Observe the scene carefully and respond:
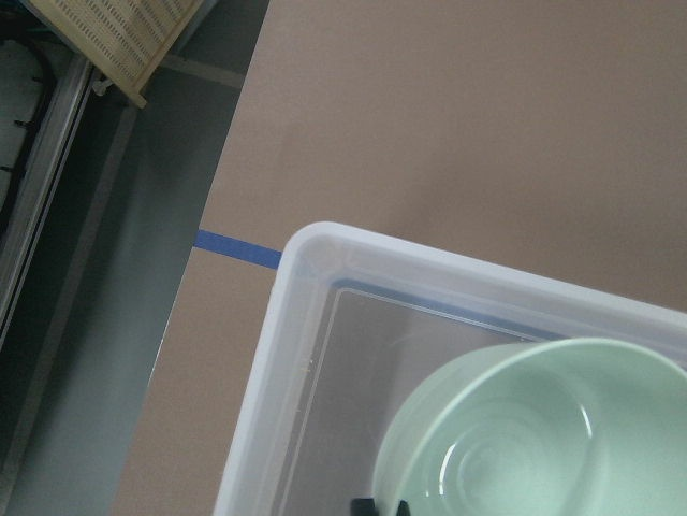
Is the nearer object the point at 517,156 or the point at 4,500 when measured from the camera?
the point at 517,156

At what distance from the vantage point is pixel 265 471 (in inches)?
10.00

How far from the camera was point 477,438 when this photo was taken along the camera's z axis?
0.23 metres

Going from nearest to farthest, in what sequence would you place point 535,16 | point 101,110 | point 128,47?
point 535,16
point 128,47
point 101,110

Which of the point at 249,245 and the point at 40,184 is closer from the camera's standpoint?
the point at 249,245

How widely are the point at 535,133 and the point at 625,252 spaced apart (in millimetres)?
80

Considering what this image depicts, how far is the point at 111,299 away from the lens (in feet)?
3.68

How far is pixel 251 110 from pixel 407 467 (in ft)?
0.68

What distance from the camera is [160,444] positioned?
262 mm

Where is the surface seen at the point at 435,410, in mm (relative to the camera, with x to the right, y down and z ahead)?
(31, 51, 172)

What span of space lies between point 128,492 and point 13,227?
1017 millimetres

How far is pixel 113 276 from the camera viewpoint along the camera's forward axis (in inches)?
44.39

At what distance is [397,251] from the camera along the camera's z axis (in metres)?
0.17

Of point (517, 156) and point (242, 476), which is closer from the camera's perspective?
point (242, 476)

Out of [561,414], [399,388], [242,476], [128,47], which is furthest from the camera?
[128,47]

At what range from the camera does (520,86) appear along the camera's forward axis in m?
0.28

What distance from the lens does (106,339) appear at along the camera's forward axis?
1.11 metres

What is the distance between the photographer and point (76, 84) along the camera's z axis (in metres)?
1.06

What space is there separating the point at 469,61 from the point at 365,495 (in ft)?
0.79

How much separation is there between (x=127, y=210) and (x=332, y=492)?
40.98 inches

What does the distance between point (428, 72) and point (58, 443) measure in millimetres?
1166

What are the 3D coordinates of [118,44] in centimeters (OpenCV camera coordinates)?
(-45.7, -43.8, 100.9)

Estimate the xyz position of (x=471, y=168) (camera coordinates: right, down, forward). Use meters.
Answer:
(0.070, -0.051, 0.274)
